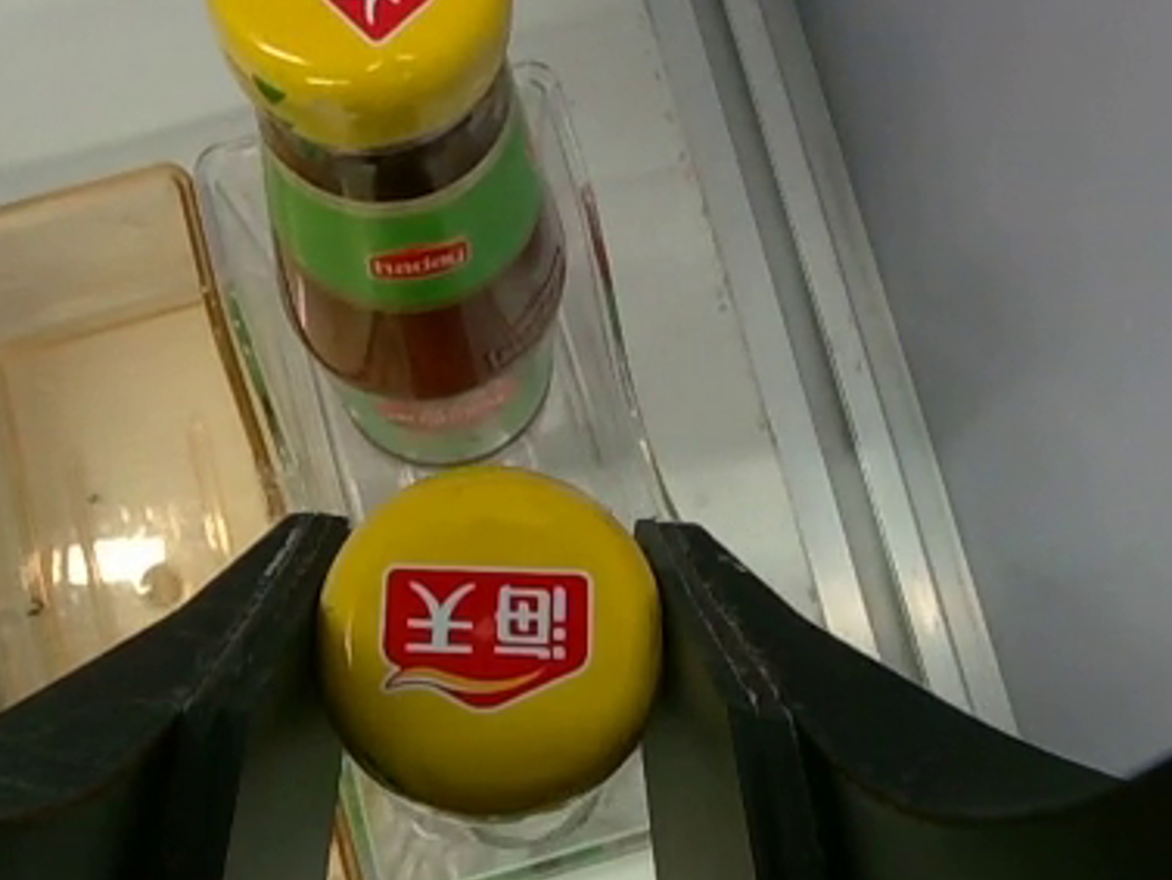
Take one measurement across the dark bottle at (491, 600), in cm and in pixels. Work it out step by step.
Real span ≈ 3.3 cm
Edges: (491, 467), (491, 822)
Span in the image = 822 - 467 = 355 px
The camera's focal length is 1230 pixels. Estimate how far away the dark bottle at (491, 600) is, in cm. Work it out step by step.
Depth = focal length · real span / span in the image = 1230 · 3.3 / 355 = 11.4 cm
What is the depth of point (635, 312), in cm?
31.9
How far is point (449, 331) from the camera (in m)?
0.19
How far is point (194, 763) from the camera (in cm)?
7.8
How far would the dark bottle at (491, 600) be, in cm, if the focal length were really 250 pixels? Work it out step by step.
Depth = focal length · real span / span in the image = 250 · 3.3 / 355 = 2.3 cm
